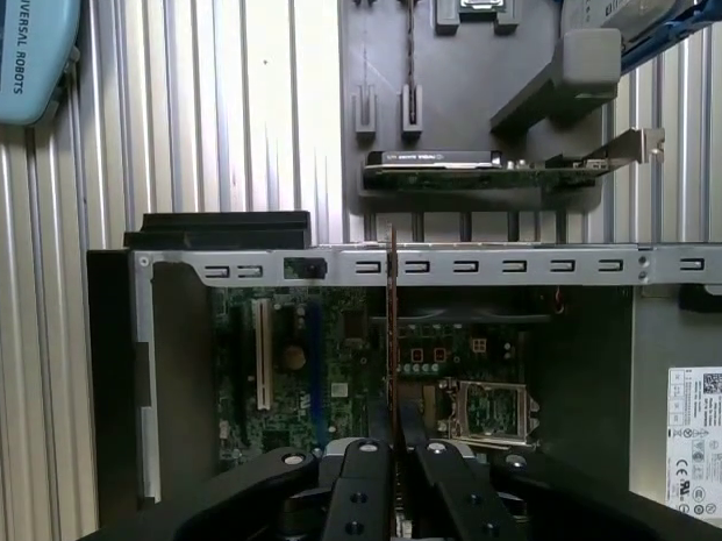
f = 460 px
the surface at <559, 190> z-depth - 0.351 meters
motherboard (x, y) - <337, 374>
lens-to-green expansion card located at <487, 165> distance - 0.296 meters
